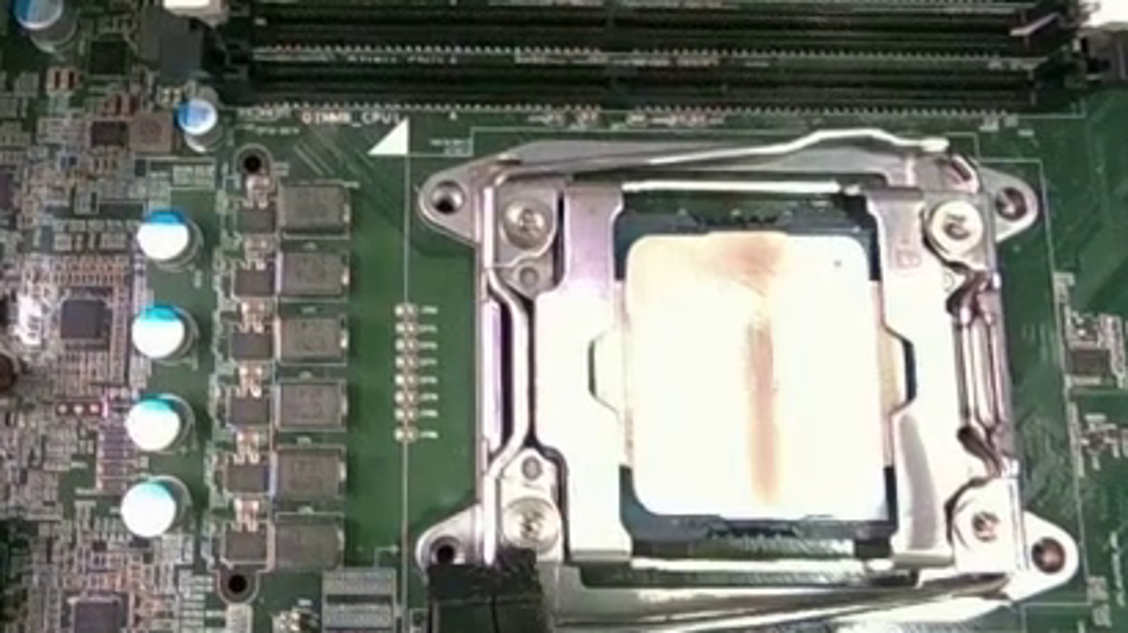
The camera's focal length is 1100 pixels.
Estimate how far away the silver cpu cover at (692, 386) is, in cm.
17.2
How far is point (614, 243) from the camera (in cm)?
17.4
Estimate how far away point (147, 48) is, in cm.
18.3
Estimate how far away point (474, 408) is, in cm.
17.2
